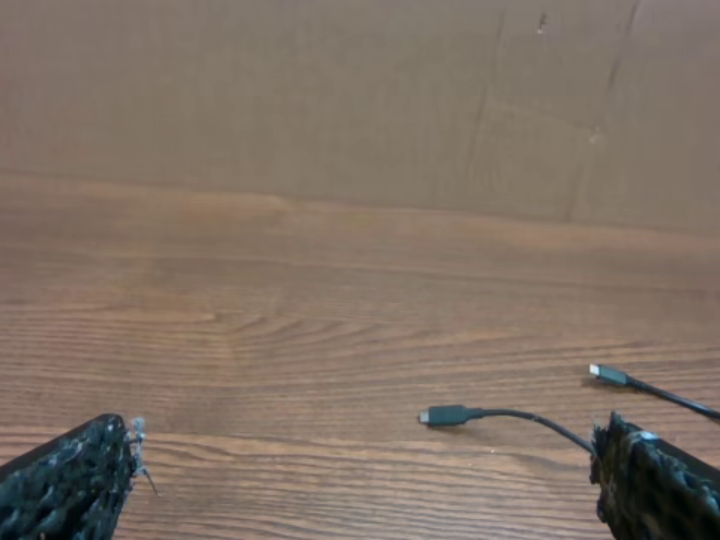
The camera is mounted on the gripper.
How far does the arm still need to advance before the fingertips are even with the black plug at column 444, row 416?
Looks like 17.2 cm.

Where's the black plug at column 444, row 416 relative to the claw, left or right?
The answer is right.

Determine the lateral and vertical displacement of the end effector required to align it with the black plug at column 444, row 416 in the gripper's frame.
It's 4.7 cm right and 15.2 cm down in the gripper's frame.

